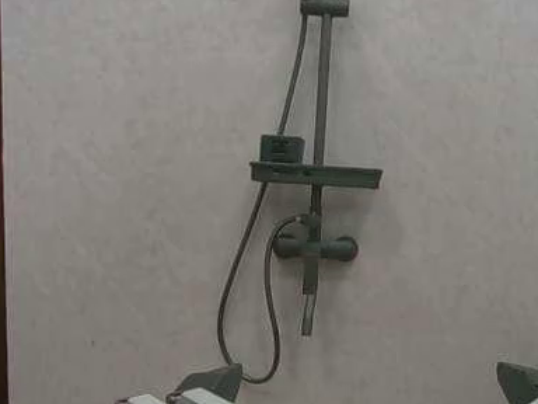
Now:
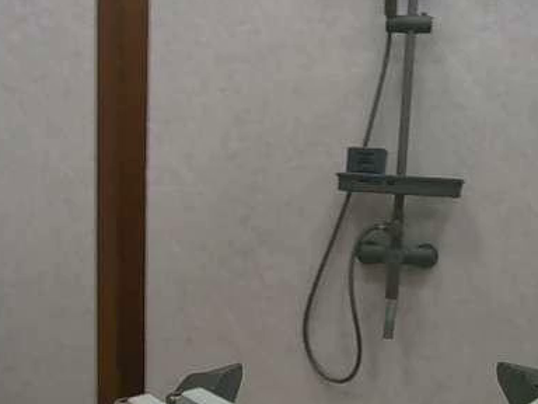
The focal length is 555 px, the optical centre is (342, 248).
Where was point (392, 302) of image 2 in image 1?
[311, 297]
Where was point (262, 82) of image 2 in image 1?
[169, 64]
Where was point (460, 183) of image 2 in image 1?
[379, 173]
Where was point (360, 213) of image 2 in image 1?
[277, 205]
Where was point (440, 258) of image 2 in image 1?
[360, 251]
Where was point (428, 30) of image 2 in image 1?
[345, 13]
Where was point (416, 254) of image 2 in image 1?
[336, 247]
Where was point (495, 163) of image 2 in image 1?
[414, 153]
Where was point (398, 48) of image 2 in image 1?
[314, 31]
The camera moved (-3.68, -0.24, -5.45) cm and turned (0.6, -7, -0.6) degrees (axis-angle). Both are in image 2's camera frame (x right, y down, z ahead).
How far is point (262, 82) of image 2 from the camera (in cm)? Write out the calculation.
Same point in image 1: (169, 64)
Lens distortion: small
Corrected for the turn = (169, 64) rotated by (-0.6, 7, 0.6) degrees = (243, 74)
Disparity in x = 243 - 262 = -19 px
Pixels from centre = 243 - 342 = -99 px
Depth = (focal length · move right - pixels from centre · move ahead) / disparity = (555 · (-3.68) - (-99) · (-5.45)) / (-19) = (-2042.4 - 539.55) / (-19) = -2581.95 / (-19) = 135.9 cm
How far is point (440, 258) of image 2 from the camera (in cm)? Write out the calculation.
Same point in image 1: (360, 251)
Lens distortion: small
Corrected for the turn = (360, 251) rotated by (-0.6, 7, 0.6) degrees = (428, 257)
Disparity in x = 428 - 440 = -12 px
Pixels from centre = 428 - 342 = 86 px
Depth = (focal length · move right - pixels from centre · move ahead) / disparity = (555 · (-3.68) - 86 · (-5.45)) / (-12) = (-2042.4 - (-468.7)) / (-12) = -1573.7 / (-12) = 131.1 cm
